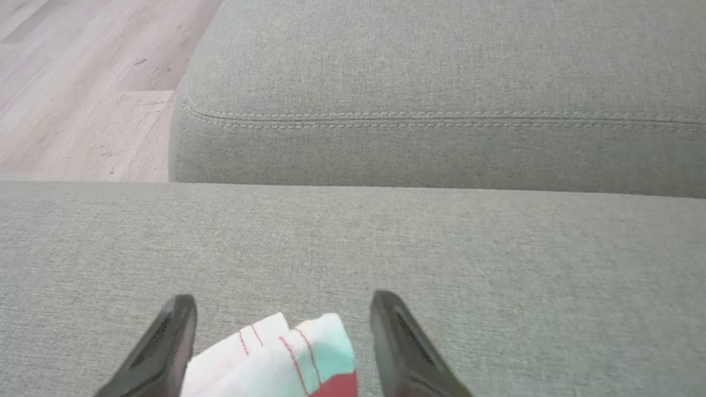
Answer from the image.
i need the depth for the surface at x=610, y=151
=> 346 mm
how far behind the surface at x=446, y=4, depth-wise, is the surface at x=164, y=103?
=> 602 mm
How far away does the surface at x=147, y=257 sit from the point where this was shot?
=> 195 mm
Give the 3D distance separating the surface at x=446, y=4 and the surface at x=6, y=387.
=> 414 mm
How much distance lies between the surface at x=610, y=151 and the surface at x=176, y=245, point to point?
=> 304 mm
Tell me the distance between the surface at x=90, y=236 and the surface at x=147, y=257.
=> 41 mm
